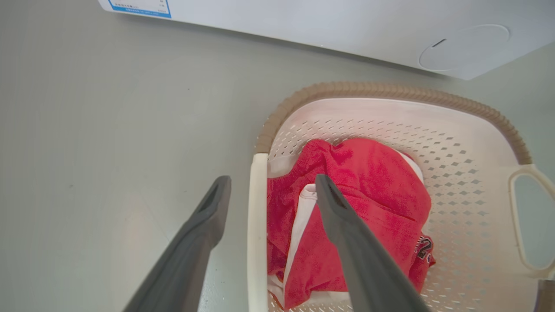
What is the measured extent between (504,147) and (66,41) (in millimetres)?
499

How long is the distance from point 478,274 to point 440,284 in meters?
0.05

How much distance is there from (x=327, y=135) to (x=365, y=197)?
0.247 feet

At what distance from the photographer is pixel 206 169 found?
268mm

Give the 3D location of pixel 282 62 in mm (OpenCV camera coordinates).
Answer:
(10, -122, 295)

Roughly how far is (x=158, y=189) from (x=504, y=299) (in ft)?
1.29

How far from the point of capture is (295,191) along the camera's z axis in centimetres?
22.9

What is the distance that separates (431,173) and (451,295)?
14.4 cm

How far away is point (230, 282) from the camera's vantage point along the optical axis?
231mm

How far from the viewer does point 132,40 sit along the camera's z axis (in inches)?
10.49

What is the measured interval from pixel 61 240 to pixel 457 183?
461 mm

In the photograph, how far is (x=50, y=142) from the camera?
243 mm

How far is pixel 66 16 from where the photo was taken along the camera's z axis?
0.803ft

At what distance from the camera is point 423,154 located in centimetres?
25.9

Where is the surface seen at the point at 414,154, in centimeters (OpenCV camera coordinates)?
(17.5, 0.5, 26.3)

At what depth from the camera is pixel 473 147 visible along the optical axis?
8.58 inches

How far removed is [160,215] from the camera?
0.25 meters

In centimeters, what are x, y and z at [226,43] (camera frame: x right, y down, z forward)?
(-6.7, -14.9, 29.5)
